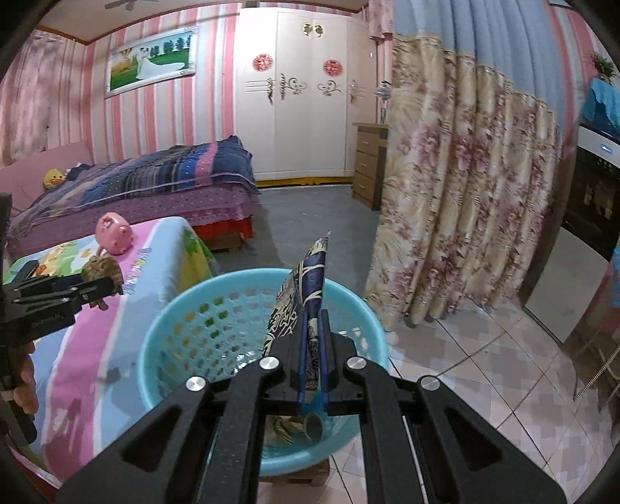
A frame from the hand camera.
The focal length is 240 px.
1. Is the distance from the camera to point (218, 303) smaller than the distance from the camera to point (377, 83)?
yes
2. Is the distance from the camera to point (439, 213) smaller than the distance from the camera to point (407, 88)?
no
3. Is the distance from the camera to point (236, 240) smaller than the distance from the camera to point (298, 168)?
yes
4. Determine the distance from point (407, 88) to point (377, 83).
Around 96.3 inches, point to point.
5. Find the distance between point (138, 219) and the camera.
Depth: 39.1 inches.
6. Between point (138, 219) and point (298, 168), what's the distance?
~73.1 inches
